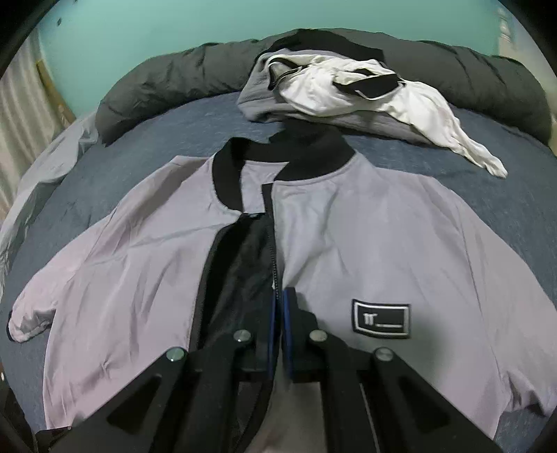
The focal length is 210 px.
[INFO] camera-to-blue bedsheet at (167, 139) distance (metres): 0.409
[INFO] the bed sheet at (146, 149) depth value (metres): 0.409
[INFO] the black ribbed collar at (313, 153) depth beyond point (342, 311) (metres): 0.071
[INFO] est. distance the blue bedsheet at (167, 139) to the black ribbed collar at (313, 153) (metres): 0.379
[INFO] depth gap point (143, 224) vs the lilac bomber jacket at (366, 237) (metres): 0.063
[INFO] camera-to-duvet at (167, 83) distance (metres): 0.459
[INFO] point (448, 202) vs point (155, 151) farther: point (155, 151)
